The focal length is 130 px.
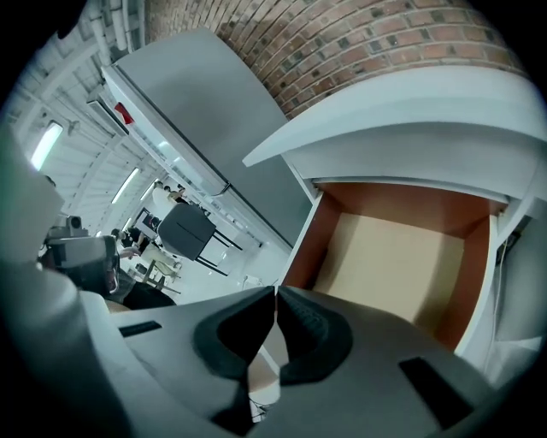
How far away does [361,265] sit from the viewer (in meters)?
0.226

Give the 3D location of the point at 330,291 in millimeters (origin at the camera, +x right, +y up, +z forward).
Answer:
(119, -155, 248)

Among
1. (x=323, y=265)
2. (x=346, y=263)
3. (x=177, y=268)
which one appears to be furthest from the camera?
(x=177, y=268)

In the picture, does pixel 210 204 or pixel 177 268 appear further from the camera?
pixel 177 268

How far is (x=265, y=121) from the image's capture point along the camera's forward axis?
0.546 metres

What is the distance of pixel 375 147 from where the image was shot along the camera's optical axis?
0.313ft

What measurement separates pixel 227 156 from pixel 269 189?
0.249 metres

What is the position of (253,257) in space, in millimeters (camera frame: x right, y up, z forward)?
(-232, -391, 1293)

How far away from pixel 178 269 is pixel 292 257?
131.68 inches

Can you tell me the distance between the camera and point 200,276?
172.0 cm

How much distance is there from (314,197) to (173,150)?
20.64 inches

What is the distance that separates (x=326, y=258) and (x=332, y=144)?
247 millimetres

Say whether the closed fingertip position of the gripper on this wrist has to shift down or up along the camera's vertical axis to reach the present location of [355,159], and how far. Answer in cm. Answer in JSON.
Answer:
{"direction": "up", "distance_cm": 12.3}

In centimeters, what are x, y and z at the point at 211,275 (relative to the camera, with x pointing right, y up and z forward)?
(-87.9, -74.9, 157.5)

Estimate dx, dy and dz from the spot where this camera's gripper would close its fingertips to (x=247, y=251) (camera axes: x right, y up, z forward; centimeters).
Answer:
(-31.1, -30.3, 129.6)

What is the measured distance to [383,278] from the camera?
187 mm

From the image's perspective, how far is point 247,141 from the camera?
0.518 meters

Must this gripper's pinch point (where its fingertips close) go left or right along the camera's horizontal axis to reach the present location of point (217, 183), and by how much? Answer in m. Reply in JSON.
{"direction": "left", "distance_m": 0.227}

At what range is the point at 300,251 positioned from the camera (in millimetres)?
246

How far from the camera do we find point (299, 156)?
0.589ft

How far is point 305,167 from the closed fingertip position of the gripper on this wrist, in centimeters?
17.5

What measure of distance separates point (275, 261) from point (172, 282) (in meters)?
2.829

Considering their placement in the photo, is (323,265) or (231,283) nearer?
(323,265)

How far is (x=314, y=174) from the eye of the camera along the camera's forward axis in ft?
0.667

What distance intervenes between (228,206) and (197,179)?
20.6 cm

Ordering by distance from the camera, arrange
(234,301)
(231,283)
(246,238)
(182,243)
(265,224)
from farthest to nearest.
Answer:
(246,238) > (231,283) > (182,243) > (265,224) > (234,301)

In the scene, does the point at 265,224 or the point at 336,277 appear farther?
the point at 265,224
